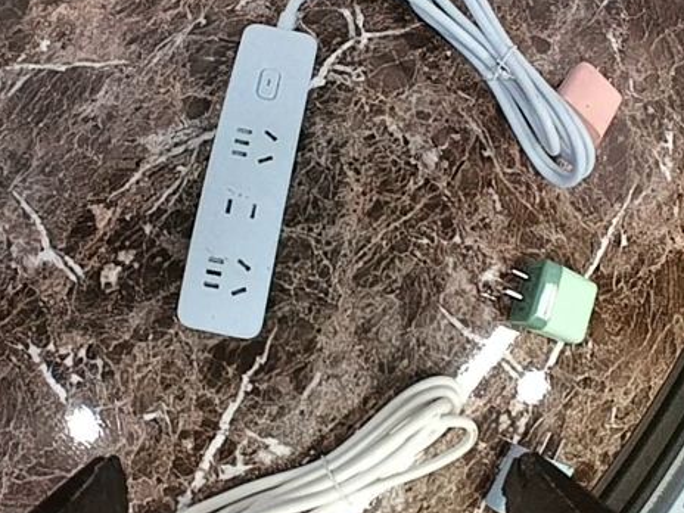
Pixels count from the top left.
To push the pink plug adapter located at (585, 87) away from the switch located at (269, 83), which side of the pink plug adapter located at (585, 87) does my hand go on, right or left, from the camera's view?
left
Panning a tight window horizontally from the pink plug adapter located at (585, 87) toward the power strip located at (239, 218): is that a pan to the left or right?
left
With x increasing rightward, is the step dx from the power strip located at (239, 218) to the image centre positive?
yes
